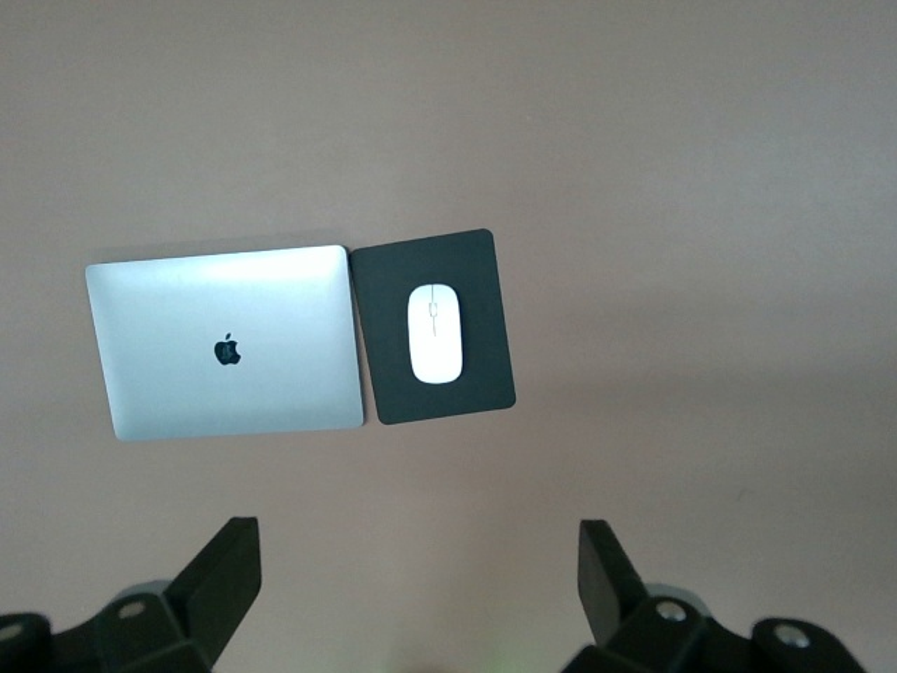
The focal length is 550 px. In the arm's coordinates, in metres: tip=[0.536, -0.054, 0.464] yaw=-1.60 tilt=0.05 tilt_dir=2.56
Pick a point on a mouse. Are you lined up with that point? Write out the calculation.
Mouse: at (436, 334)
Where the gripper would land: (454, 346)
Gap right in the picture ~ -0.019 m
Gap up in the picture ~ 0.013 m
Picture right, in the arm's axes = (cos(yaw), sin(yaw)) = (cos(-1.60), sin(-1.60)) = (-0.029, -1.000)
Picture up, in the arm's axes = (-sin(yaw), cos(yaw)) = (1.000, -0.029)
Move = gap right * picture right + gap up * picture up = -0.019 * (-0.029, -1.000) + 0.013 * (1.000, -0.029) = (0.014, 0.019) m
Goal = tip + move = (0.536, -0.054) + (0.014, 0.019) = (0.550, -0.035) m
Distance to move = sqrt(0.014**2 + 0.019**2) = 0.024 m
Lined up (within 0.02 m)? 0.024 >= 0.02, so no
